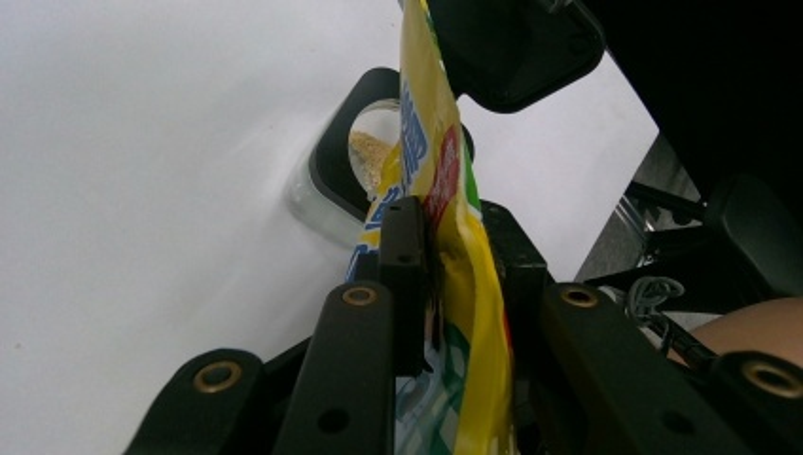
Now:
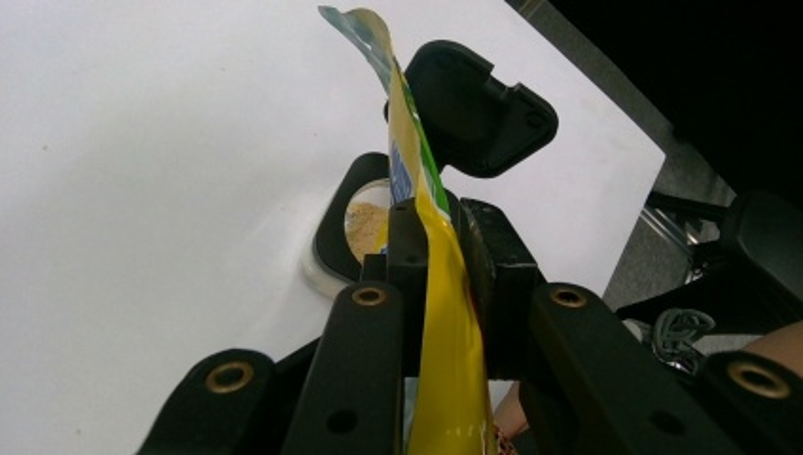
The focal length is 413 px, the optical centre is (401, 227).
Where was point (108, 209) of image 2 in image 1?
[65, 97]
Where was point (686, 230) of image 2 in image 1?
[645, 217]
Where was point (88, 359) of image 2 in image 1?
[33, 266]
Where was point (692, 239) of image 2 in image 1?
[649, 226]
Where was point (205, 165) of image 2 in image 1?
[185, 64]
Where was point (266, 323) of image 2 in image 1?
[243, 248]
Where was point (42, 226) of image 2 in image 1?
out of view
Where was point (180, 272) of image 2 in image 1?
[149, 181]
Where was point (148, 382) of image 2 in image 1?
[105, 298]
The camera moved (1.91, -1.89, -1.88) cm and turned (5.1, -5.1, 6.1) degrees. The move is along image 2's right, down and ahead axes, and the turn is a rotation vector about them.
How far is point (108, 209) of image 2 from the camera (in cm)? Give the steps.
In image 1: (65, 97)
Lens distortion: small
Without the rotation = (65, 97) rotated by (-5.1, 5.1, -6.1) degrees = (119, 175)
Disparity in y = 175 - 209 = -34 px
Pixels from centre = 175 - 227 = -52 px
Depth = (focal length * move down - pixels from centre * move ahead) / disparity = (413 * (-1.89) - (-52) * (-1.88)) / (-34) = (-780.57 - 97.76) / (-34) = -878.33 / (-34) = 25.8 cm
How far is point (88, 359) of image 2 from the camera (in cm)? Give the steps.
In image 1: (33, 266)
Lens distortion: small
Without the rotation = (33, 266) rotated by (-5.1, 5.1, -6.1) degrees = (97, 334)
Disparity in y = 334 - 359 = -25 px
Pixels from centre = 334 - 227 = 107 px
Depth = (focal length * move down - pixels from centre * move ahead) / disparity = (413 * (-1.89) - 107 * (-1.88)) / (-25) = (-780.57 - (-201.16)) / (-25) = -579.41 / (-25) = 23.2 cm
